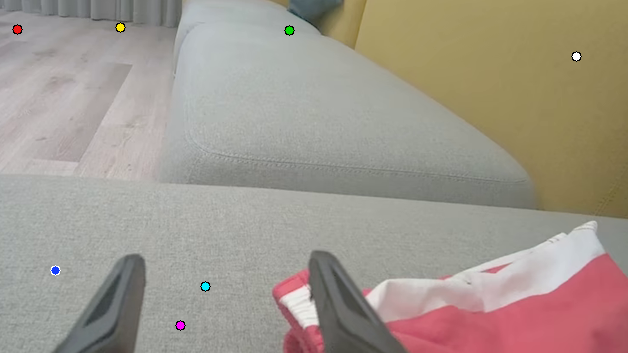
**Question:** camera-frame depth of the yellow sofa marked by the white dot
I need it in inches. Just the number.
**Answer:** 29.1

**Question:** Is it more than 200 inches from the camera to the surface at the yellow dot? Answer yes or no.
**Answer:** No.

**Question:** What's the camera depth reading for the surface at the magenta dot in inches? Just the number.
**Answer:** 8.5

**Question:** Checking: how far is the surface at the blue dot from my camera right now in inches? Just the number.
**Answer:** 9.1

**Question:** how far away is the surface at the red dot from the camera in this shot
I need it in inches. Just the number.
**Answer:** 96.7

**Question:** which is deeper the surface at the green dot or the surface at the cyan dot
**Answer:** surface at the green dot

